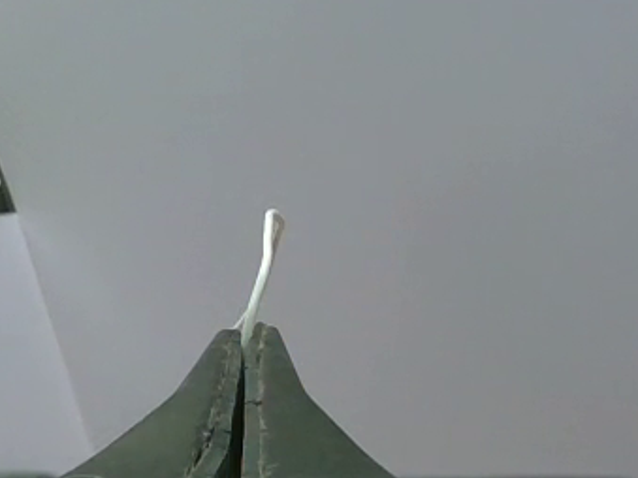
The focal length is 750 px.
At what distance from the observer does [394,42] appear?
2.354 feet

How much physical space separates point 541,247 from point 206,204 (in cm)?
38.8

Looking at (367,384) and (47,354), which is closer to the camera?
(367,384)

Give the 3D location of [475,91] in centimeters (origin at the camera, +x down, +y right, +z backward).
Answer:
(-13.4, 14.1, -68.5)

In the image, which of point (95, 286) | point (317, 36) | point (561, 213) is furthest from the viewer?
point (95, 286)

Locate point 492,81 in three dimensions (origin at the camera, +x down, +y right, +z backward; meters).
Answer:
(-0.140, 0.154, -0.676)

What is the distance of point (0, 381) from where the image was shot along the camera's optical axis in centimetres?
98.3

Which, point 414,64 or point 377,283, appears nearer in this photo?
point 414,64

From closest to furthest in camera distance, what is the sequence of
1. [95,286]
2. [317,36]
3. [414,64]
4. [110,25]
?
[414,64]
[317,36]
[110,25]
[95,286]

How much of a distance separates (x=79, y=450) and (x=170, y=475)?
1.05 meters

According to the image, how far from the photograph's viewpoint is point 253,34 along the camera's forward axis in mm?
803

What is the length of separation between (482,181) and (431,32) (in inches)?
5.72

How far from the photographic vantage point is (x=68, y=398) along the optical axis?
105.7 centimetres

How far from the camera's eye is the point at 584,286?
66.1 centimetres

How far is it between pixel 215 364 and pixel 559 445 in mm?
642

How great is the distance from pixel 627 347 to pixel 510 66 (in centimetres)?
26.3

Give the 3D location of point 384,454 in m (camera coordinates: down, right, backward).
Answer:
(0.227, 0.069, -0.785)

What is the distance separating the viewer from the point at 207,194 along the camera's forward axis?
86.8 cm

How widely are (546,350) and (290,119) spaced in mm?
345

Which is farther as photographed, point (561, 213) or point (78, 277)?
point (78, 277)

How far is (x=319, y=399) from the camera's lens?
0.82 meters

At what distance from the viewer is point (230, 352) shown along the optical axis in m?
0.13

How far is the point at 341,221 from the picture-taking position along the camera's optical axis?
773 millimetres
